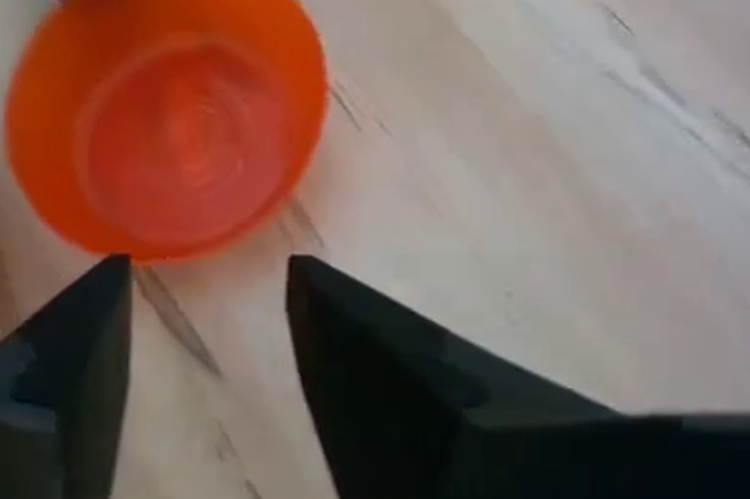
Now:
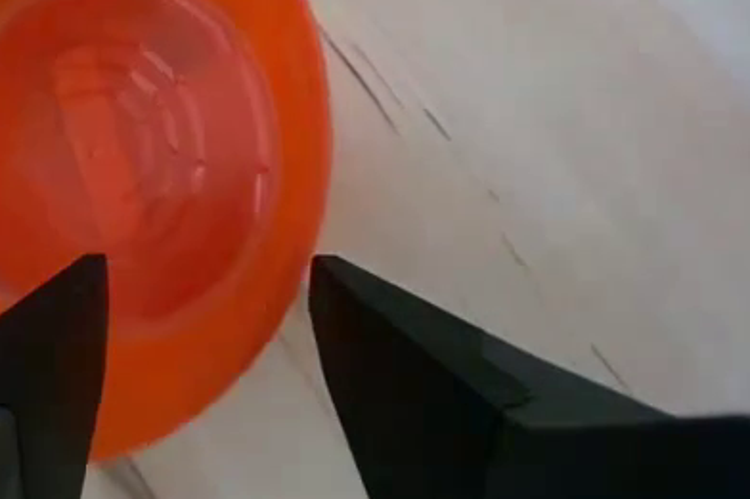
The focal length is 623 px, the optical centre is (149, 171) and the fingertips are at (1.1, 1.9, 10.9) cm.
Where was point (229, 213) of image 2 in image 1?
[256, 173]
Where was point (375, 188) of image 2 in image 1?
[345, 157]
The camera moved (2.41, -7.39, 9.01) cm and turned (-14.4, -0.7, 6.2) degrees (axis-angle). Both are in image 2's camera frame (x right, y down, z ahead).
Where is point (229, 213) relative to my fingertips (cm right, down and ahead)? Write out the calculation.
Same point in image 1: (256, 173)
Lens distortion: small
Without the rotation = (256, 173) rotated by (14.4, 0.7, -6.2) degrees = (259, 1)
Parallax in y = 1 - 213 = -212 px
Pixels from centre = 1 - 171 = -170 px
Depth = (focal length × move down - pixels from centre × move ahead) / parallax = (623 × (-7.39) - (-170) × 9.01) / (-212) = (-4603.97 - (-1531.7)) / (-212) = -3072.27 / (-212) = 14.5 cm
Right of the camera = (x - centre x) × depth / focal length = (229 - 149) × 14.5 / 623 = 1.9 cm
Down from the camera = (y - centre y) × depth / focal length = (213 - 171) × 14.5 / 623 = 1.0 cm
From the fingertips = (right, down, depth) - fingertips = (1.9, 1.0, 14.5) - (1.1, 1.9, 10.9) = (0.8, -0.9, 3.6) cm
Between the fingers? no
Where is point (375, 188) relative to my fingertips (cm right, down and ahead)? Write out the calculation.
Same point in image 1: (345, 157)
Lens distortion: small
Without the rotation = (345, 157) rotated by (14.4, 0.7, -6.2) degrees = (351, -27)
Parallax in y = -27 - 188 = -215 px
Pixels from centre = -27 - 171 = -198 px
Depth = (focal length × move down - pixels from centre × move ahead) / parallax = (623 × (-7.39) - (-198) × 9.01) / (-215) = (-4603.97 - (-1783.98)) / (-215) = -2819.99 / (-215) = 13.1 cm
Right of the camera = (x - centre x) × depth / focal length = (375 - 149) × 13.1 / 623 = 4.8 cm
Down from the camera = (y - centre y) × depth / focal length = (188 - 171) × 13.1 / 623 = 0.4 cm
From the fingertips = (right, down, depth) - fingertips = (4.8, 0.4, 13.1) - (1.1, 1.9, 10.9) = (3.7, -1.5, 2.2) cm
Between the fingers? no
